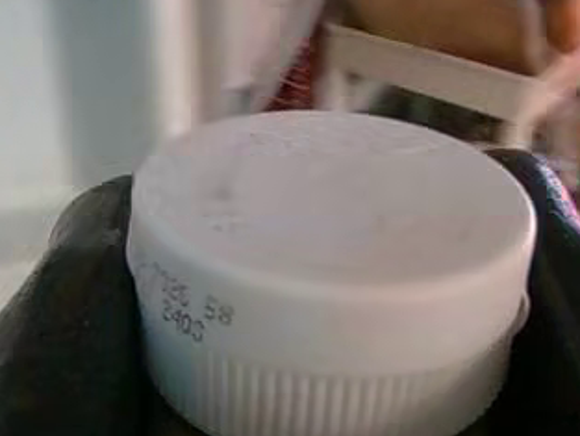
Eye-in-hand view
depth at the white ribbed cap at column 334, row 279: 2.3 in.
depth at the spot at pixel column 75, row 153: 18.4 in.
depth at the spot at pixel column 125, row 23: 15.2 in.
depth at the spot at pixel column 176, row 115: 15.6 in.
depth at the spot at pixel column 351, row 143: 3.1 in.
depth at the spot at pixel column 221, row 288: 2.3 in.
